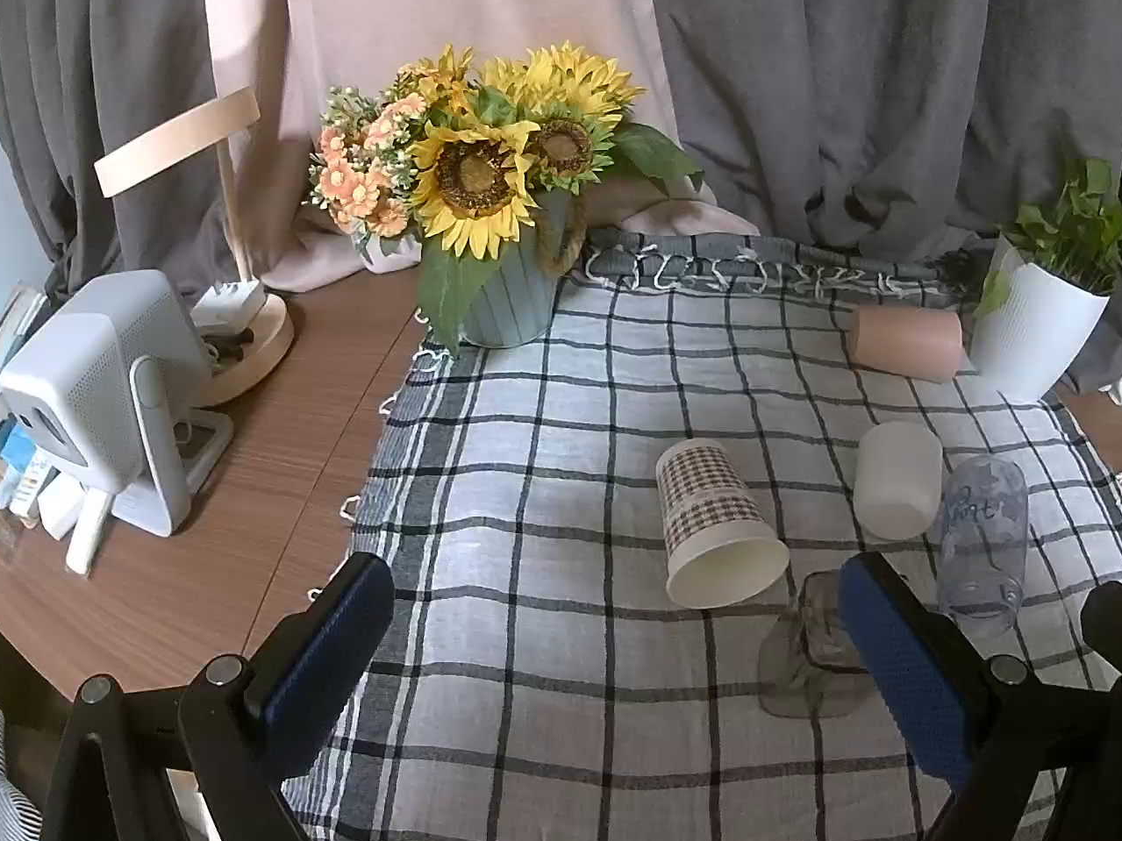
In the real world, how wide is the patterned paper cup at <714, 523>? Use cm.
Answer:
6.0 cm.
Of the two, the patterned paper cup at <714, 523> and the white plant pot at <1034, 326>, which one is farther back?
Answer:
The white plant pot.
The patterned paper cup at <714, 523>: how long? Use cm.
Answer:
10.5 cm.
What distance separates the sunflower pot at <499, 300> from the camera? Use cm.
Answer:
46.5 cm.
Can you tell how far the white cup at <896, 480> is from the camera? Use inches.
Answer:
12.9 in.
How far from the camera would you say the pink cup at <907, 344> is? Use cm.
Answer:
45.8 cm.
